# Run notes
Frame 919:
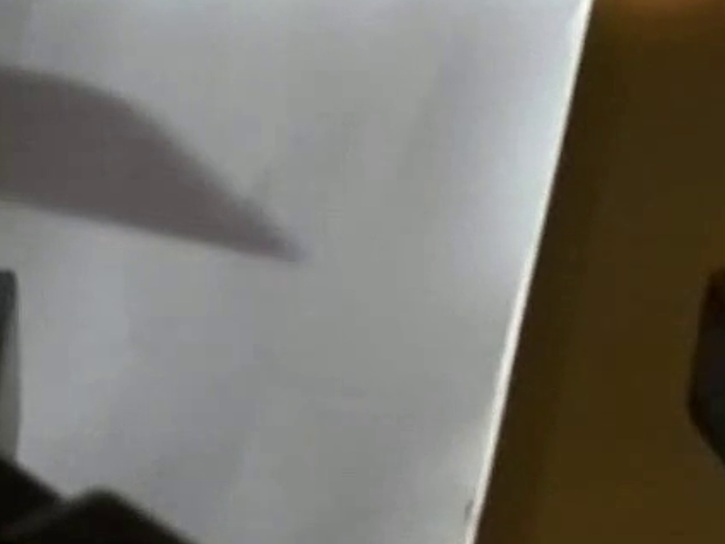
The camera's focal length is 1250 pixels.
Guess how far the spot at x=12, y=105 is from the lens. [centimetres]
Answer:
23.7
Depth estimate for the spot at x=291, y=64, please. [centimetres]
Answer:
22.0
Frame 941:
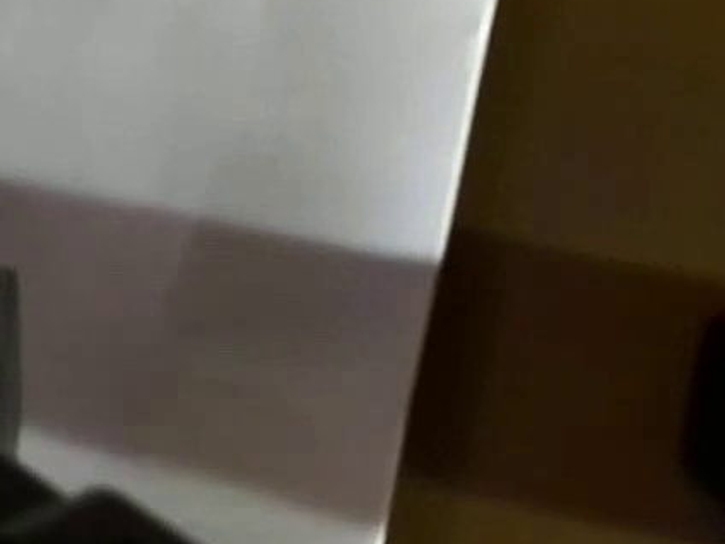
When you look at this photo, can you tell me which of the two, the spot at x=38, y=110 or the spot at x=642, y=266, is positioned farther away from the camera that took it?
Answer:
spot at x=38, y=110
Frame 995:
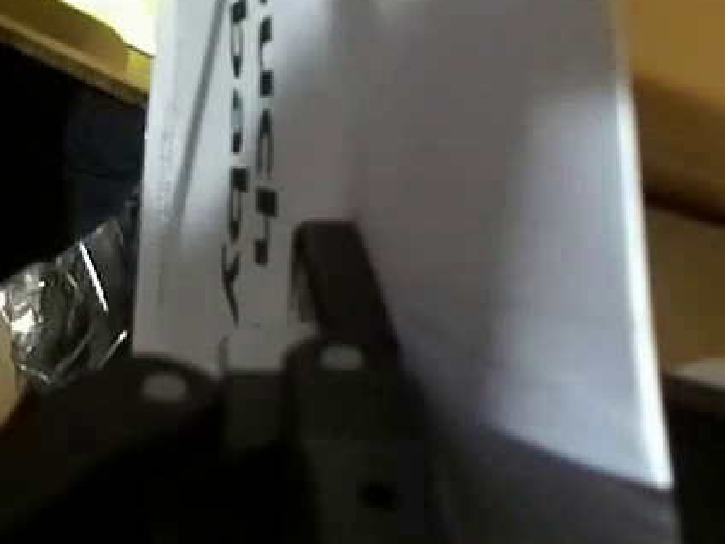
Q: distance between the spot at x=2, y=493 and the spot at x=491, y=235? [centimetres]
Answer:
5.3
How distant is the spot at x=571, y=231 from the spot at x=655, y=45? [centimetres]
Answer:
38.9
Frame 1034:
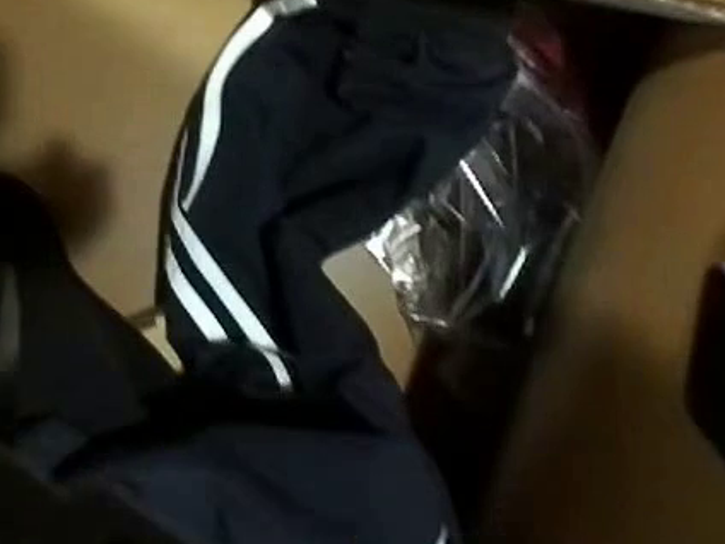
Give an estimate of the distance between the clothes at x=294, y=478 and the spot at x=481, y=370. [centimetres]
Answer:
20.5
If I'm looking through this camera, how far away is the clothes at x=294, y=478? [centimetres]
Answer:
52.3
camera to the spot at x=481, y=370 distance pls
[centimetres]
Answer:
70.4
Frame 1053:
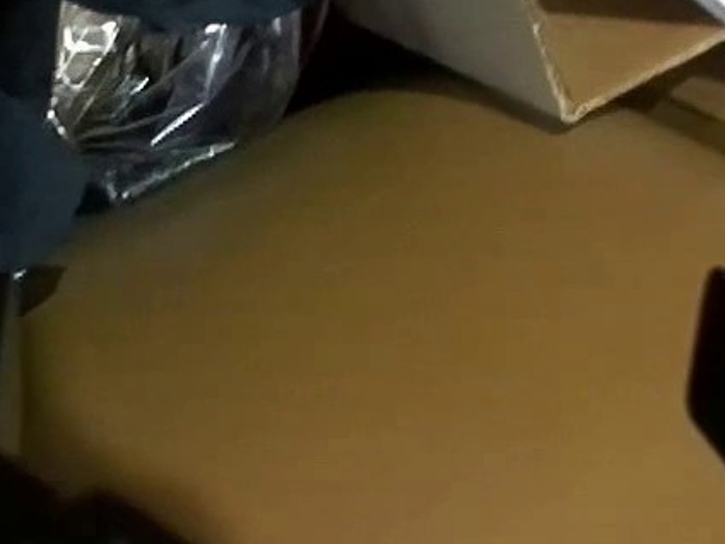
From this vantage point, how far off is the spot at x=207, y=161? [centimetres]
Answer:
66.8
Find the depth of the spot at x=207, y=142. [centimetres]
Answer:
66.8
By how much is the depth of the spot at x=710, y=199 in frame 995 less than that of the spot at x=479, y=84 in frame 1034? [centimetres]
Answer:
19.2
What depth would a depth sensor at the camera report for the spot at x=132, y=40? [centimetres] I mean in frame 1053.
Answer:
63.4
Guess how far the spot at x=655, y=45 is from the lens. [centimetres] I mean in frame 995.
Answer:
48.7
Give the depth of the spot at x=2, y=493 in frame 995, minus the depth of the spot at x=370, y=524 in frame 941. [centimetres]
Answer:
-6.1
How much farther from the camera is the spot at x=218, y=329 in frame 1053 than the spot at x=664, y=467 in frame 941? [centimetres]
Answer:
37.6
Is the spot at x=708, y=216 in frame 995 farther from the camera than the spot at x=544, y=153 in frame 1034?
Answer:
No
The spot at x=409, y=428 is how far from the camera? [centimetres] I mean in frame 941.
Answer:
17.0
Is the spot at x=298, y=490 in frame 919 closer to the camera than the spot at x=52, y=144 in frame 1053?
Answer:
Yes
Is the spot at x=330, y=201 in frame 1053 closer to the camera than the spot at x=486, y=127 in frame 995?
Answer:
No
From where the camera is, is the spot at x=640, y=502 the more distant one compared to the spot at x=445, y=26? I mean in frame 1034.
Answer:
No
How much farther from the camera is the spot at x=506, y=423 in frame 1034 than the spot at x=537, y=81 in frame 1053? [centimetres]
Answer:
11.6
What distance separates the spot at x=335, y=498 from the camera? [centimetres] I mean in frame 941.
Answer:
16.8
